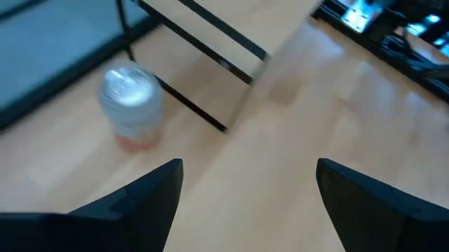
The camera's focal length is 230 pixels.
gripper advance to level with the pale canned beverage: 13.1 cm.
the pale canned beverage left or right of hand: Left.
vertical aim offset for the pale canned beverage, gripper frame: Up by 1.2 cm.
